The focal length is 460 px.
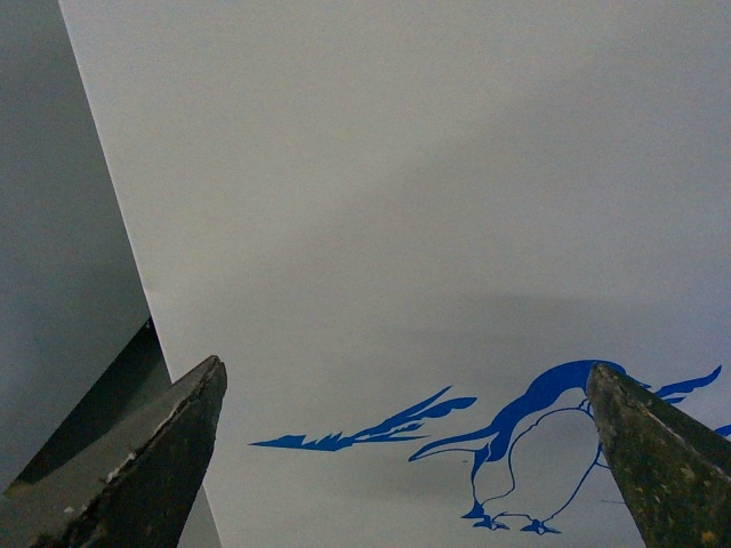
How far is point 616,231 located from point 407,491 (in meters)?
0.169

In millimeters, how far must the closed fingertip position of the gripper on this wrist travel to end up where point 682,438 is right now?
52

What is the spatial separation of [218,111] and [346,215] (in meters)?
0.058

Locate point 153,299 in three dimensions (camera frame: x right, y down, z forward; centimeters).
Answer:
(-9.3, 0.8, 19.9)

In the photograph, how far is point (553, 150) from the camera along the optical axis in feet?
0.503

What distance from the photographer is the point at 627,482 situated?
8.8cm

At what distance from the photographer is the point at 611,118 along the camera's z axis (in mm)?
147

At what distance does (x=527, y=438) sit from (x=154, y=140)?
20.7 centimetres

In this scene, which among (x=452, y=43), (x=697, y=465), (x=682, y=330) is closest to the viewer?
(x=697, y=465)

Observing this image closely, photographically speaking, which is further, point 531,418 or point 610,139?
point 531,418

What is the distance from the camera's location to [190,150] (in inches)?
6.55

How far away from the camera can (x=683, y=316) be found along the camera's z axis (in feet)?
0.591

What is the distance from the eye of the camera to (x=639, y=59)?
138 millimetres

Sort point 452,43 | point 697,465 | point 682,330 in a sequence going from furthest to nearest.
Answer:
point 682,330, point 452,43, point 697,465

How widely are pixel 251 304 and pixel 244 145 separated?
6.7cm

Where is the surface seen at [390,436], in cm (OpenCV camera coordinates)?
(1.2, 7.7, 22.6)

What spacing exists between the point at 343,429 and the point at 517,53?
17.8 centimetres

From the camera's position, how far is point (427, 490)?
0.243 meters

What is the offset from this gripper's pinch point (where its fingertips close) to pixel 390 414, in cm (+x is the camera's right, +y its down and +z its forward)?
(0.3, 4.3, 11.7)

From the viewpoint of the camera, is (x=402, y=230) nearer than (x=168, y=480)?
No

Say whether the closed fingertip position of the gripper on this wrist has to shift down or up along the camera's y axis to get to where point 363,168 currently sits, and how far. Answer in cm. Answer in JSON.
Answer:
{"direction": "up", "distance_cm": 6.2}

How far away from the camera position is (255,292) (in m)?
0.192

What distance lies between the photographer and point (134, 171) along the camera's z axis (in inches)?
6.78

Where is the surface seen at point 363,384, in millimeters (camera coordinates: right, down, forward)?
(-1, 48, 210)

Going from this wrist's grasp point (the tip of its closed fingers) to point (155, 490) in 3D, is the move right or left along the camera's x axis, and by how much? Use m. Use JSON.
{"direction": "left", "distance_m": 0.043}

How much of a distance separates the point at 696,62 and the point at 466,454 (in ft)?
0.607

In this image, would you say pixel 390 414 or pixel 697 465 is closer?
pixel 697 465
